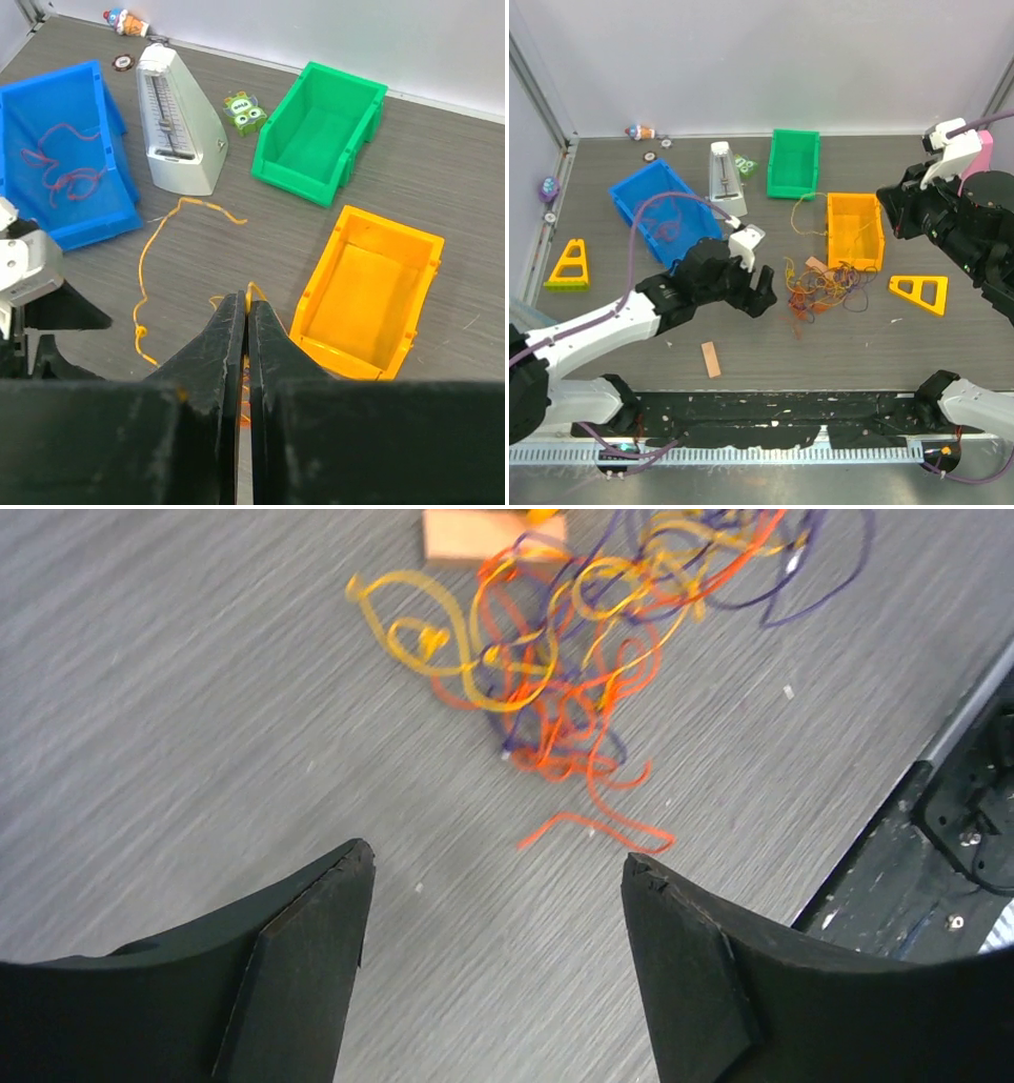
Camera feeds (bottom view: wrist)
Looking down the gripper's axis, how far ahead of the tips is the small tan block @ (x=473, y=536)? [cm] 19.1 centimetres forward.
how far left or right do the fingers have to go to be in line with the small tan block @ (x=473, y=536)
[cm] My estimate is 1.3 centimetres to the left.
